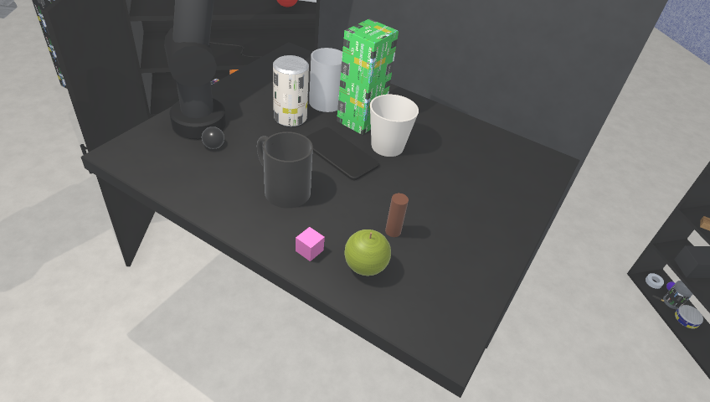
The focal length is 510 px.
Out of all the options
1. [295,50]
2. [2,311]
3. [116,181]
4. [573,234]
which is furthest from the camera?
[573,234]

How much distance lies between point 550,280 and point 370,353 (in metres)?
0.795

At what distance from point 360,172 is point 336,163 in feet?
0.155

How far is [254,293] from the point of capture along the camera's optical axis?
179.8 centimetres

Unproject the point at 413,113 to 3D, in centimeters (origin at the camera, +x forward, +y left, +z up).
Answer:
(94.3, -10.8, 16.2)

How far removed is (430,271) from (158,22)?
5.338ft

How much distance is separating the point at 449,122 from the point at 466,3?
0.276 metres

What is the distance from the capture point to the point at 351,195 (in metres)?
0.873

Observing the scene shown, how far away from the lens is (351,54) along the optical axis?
91.5 centimetres

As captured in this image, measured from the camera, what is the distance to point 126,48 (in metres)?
1.631

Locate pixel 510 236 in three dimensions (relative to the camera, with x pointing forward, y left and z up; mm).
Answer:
(838, -256, -59)

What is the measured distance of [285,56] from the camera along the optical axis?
954mm

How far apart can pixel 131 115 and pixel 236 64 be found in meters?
0.400

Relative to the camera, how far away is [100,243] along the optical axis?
6.215 feet

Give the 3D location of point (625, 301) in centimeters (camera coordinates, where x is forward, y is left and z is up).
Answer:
(193.3, -102.5, -38.3)

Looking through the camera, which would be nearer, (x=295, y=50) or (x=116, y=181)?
(x=116, y=181)

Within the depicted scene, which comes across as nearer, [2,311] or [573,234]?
[2,311]

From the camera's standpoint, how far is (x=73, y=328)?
1.633 metres

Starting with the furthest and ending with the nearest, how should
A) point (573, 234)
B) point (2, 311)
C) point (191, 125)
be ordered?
point (573, 234)
point (2, 311)
point (191, 125)

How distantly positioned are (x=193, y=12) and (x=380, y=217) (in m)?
0.441

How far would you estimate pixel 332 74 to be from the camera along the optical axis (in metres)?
0.993

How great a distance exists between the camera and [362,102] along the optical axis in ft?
3.147
